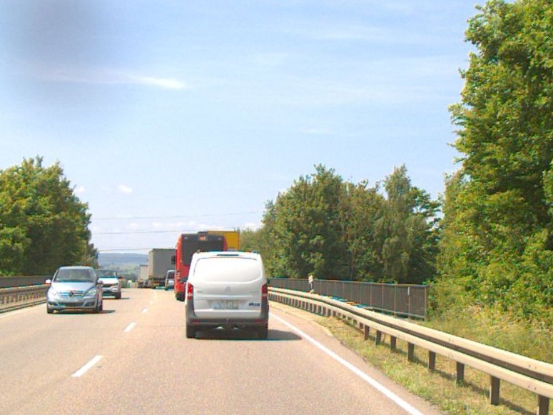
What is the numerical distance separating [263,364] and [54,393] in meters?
5.51

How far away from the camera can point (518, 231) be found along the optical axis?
1025 inches

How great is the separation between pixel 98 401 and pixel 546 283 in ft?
45.7

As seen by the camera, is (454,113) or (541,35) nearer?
(541,35)

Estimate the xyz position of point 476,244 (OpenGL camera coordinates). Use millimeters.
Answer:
(5283, -940, -30527)

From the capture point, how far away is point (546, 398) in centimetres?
1144

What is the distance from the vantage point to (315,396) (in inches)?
553

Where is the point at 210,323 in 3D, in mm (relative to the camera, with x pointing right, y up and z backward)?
(-1419, -2364, -24673)

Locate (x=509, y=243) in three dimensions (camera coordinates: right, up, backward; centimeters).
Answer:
(553, -82, -2740)

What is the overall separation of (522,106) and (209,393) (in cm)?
771

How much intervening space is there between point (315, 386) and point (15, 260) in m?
61.4

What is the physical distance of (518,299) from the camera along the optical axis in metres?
25.5

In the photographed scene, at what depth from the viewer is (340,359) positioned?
20.0 m

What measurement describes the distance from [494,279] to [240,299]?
652 cm

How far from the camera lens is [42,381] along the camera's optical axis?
15681 mm

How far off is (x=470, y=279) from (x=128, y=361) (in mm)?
11691

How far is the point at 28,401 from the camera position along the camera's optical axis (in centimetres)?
1320

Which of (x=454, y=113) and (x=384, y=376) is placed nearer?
(x=384, y=376)

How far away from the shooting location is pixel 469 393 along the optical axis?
1416cm

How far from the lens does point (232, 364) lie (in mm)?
18729
